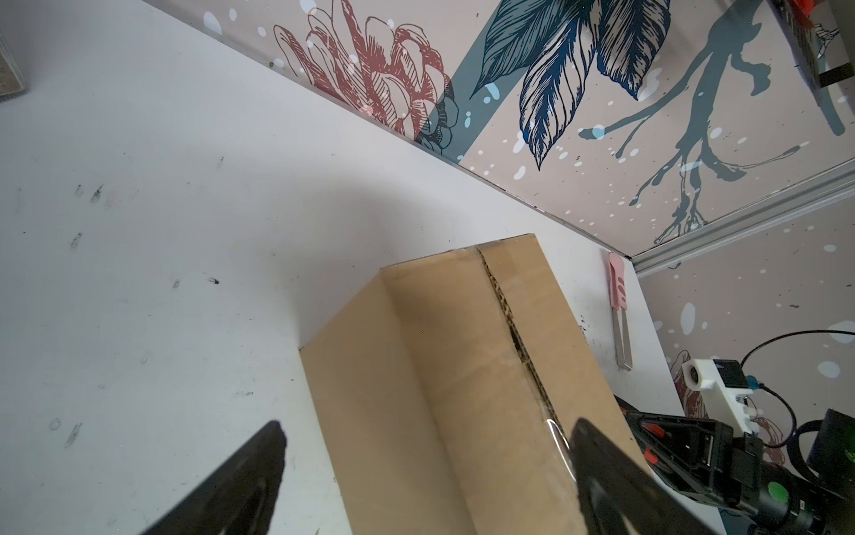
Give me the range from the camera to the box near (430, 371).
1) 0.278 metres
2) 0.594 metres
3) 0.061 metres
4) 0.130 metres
4
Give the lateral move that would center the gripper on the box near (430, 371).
0.003 metres right
